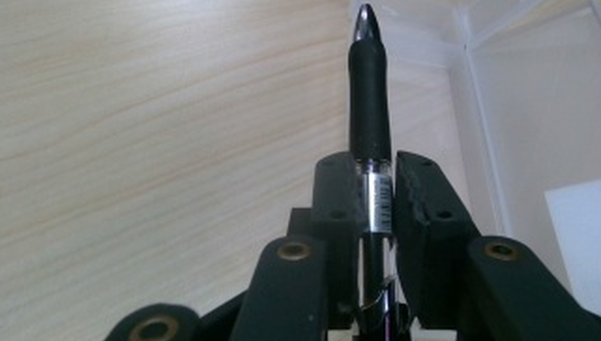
- Along the viewing direction, how far away is the point at column 395, row 120 in centimeters?
- around 23.0 centimetres
- If you measured from the camera, would the point at column 115, row 212 or the point at column 381, row 338 be closer?
- the point at column 381, row 338
- what depth is the point at column 557, row 25 at
Report lengths in centimeters.
- around 22.8 centimetres
- Pick the farther one: the point at column 197, row 167 or the point at column 433, row 130.
- the point at column 433, row 130
- What's the as-the-crow-flies distance from the point at column 128, row 122 to the point at column 433, row 130 in centimeters?
- around 16.3 centimetres
- From this vantage point, how far off is the point at column 128, row 122 in centimeters?
- around 20.5 centimetres
- How far would I have to move to get from the point at column 381, row 338 to the point at column 557, row 25 in a straight line in centimeters?
- around 23.2 centimetres
